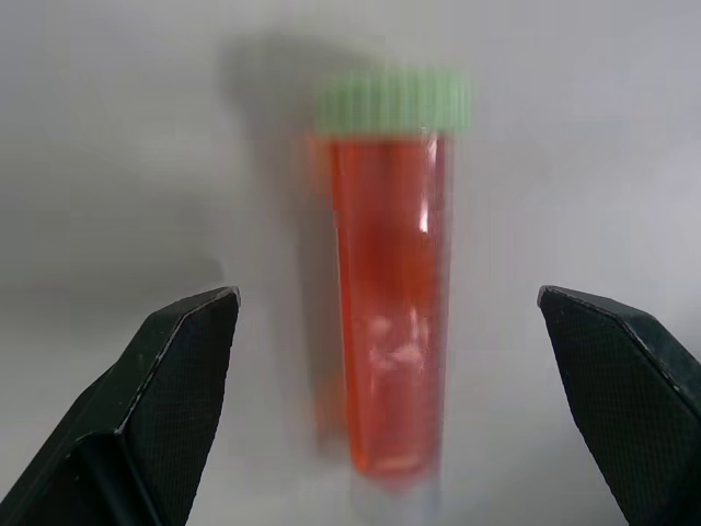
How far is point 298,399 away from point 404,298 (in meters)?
0.05

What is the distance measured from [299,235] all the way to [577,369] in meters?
0.07

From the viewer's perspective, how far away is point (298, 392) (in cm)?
13.3

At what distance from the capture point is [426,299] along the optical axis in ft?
0.38

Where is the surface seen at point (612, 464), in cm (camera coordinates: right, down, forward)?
(4.5, 3.5, 7.4)

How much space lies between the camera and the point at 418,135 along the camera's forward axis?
98 millimetres

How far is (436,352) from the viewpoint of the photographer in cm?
12.8

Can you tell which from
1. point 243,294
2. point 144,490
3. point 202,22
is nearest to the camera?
point 144,490

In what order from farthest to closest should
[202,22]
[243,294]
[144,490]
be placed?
[243,294]
[202,22]
[144,490]

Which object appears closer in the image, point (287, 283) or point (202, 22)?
point (202, 22)

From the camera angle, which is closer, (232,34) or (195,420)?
(195,420)

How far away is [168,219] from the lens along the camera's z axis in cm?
10.6

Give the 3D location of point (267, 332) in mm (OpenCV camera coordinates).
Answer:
(-24, 19, 123)

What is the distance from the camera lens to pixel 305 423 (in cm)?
13.6

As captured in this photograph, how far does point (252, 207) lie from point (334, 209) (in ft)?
0.07

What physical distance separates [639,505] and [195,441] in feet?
0.24

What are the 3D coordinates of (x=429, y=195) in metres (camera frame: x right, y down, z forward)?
(0.020, -0.018, 0.109)

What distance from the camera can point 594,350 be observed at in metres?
0.08

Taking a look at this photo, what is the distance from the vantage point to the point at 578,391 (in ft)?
0.28

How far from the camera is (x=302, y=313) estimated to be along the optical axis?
126mm

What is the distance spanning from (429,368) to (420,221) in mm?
45

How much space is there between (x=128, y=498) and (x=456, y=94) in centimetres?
11.2

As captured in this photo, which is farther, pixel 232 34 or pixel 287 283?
pixel 287 283
